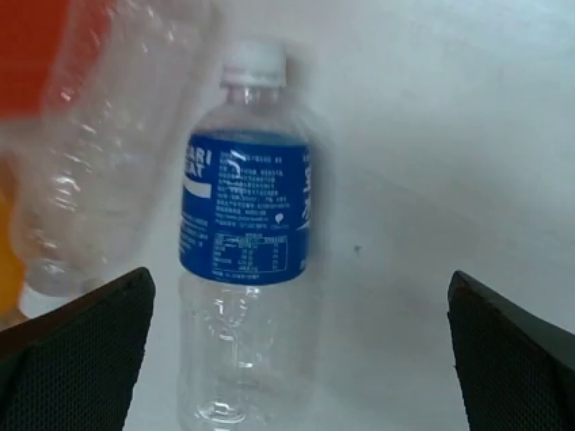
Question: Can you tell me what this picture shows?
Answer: A clear bottle with a blue label lies on a pale surface between two dark gripper fingers, with another clear bottle and some red and orange things at the left.

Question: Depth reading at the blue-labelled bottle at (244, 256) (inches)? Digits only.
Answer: 10.0

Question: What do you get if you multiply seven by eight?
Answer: Seven times eight is fifty-six.

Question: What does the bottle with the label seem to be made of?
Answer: It seems to be made of clear plastic.

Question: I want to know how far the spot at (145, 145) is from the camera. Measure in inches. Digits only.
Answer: 12.5

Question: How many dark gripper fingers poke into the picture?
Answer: Two gripper fingers.

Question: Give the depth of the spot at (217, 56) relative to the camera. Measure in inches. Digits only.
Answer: 11.9

